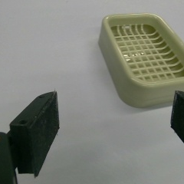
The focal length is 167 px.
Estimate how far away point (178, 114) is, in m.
0.093
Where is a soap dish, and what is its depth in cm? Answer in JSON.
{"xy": [149, 57], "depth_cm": 19.5}
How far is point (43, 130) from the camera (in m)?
0.077
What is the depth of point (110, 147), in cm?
14.3
